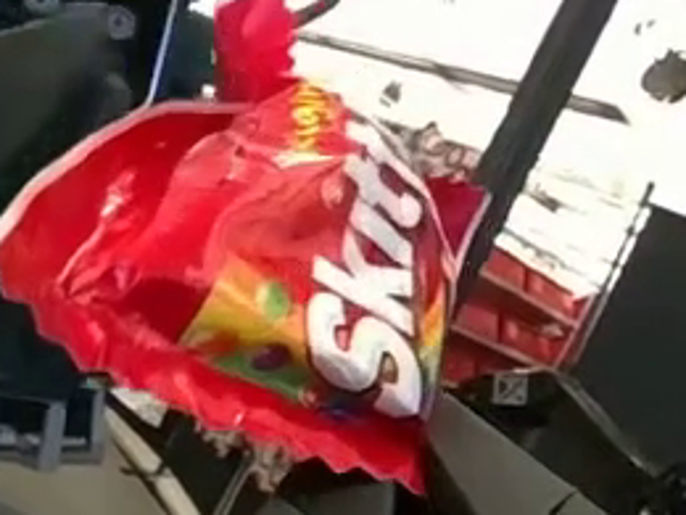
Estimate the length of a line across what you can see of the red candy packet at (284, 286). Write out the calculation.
Physical size ≈ 4.8 cm
Endpoints: (122, 122), (420, 424)
Size in pixels = √((420 − 122)² + (424 − 122)²) = 424 px
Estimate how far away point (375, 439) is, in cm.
8.6
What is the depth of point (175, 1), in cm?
21.6
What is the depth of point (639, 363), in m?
2.350
